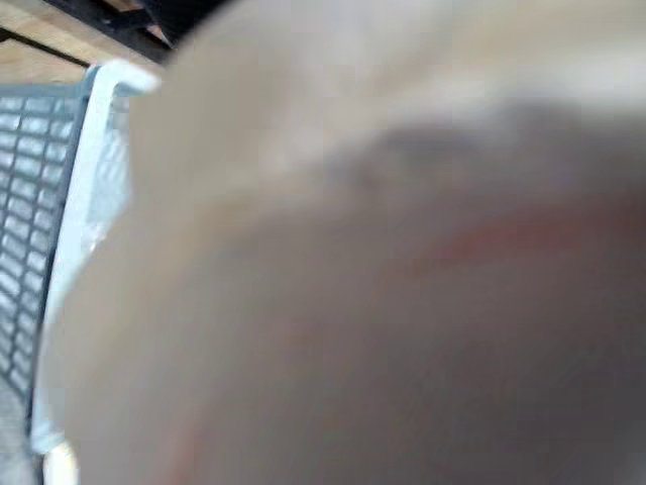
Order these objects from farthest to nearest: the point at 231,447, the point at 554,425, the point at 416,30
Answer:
the point at 416,30, the point at 231,447, the point at 554,425

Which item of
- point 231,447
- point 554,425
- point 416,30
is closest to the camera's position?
point 554,425

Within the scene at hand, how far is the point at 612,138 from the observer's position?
6.6 centimetres

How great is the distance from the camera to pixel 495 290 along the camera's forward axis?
0.178ft

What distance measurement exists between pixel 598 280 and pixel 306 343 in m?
0.05

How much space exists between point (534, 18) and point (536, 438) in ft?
0.30

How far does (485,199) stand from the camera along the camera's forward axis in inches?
2.68

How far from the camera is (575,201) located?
0.204ft

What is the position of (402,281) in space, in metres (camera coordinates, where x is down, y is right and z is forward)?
(0.006, 0.014, 0.061)

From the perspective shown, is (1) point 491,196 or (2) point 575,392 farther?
(1) point 491,196

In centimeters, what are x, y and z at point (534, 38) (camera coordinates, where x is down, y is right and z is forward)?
(-5.1, 4.9, 7.4)

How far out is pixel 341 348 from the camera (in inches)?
2.26

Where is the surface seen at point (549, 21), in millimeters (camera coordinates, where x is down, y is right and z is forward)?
(-55, 52, 73)

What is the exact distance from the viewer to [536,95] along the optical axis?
7.2 cm

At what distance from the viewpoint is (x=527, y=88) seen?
73mm

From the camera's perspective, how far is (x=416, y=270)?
62 mm

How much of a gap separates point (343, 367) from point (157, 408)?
0.06 metres

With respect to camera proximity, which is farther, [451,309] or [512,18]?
[512,18]

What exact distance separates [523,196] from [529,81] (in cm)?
3.0

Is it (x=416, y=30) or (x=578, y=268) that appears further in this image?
(x=416, y=30)

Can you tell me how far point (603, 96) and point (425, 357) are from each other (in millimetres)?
70

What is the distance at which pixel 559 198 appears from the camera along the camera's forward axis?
63 millimetres
